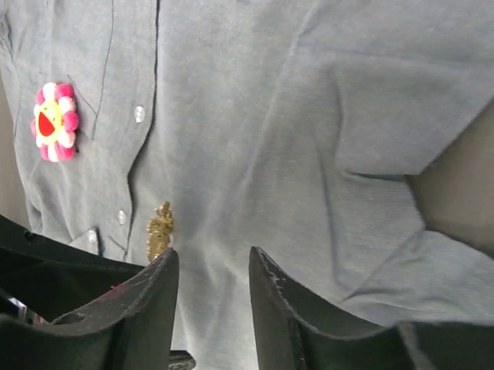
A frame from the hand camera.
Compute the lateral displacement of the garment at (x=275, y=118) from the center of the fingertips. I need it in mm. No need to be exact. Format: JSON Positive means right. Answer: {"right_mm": 31}
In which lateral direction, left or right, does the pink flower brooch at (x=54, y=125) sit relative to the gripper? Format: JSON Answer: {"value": "left"}
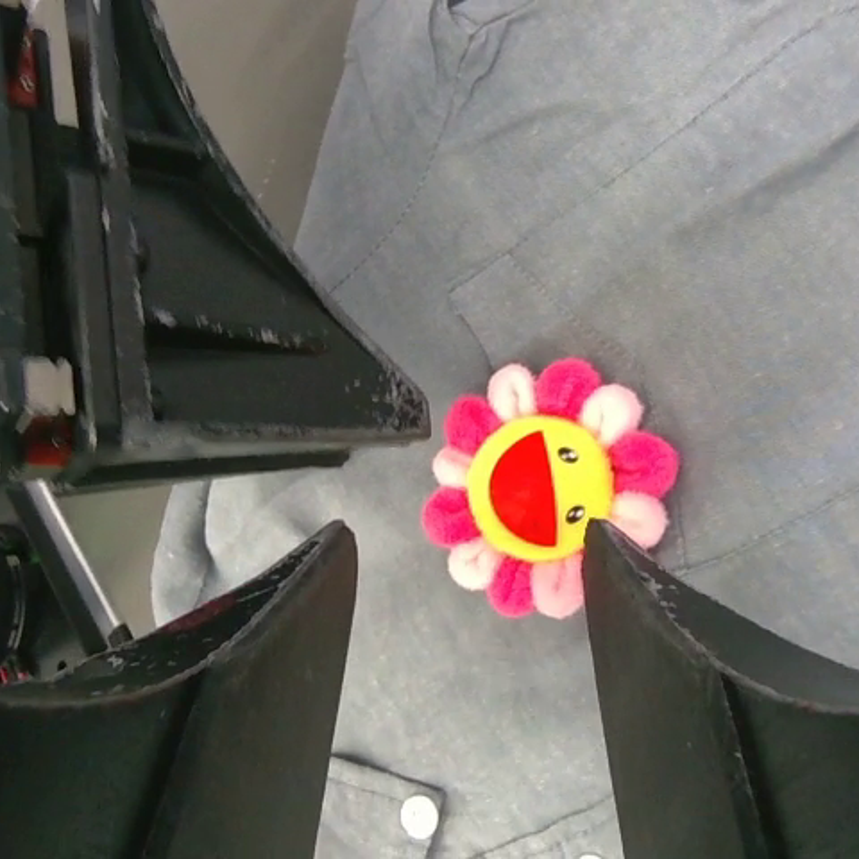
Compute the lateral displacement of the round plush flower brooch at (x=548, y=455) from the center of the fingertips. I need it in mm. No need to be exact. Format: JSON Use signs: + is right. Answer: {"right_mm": 21}
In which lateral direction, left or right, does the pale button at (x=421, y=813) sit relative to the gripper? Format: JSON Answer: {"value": "left"}
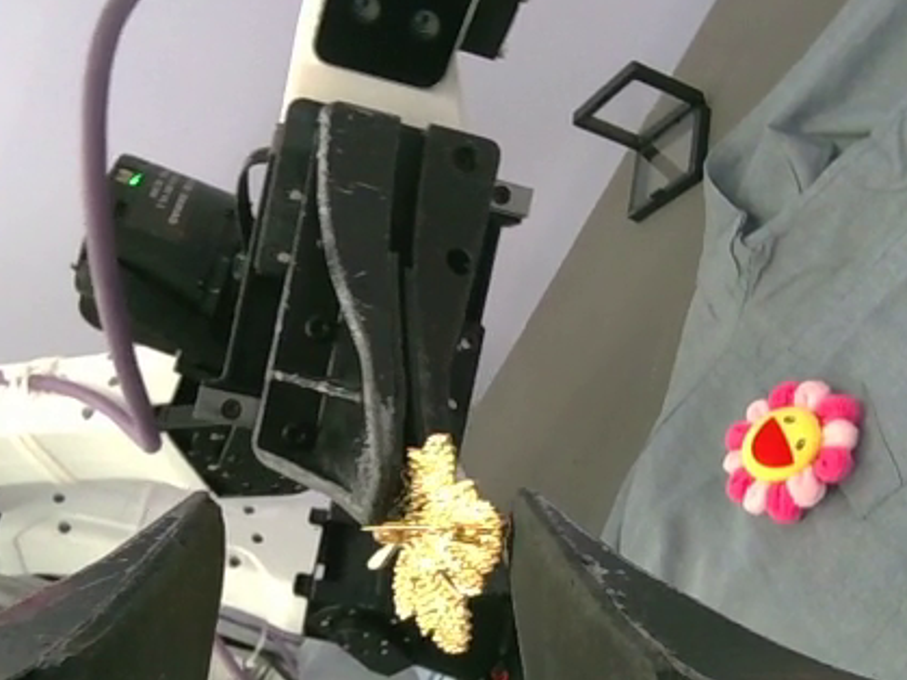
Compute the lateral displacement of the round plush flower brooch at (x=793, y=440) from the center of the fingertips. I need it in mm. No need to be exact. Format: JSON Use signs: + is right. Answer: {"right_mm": 195}
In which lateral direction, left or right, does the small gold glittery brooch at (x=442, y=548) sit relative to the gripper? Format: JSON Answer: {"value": "right"}
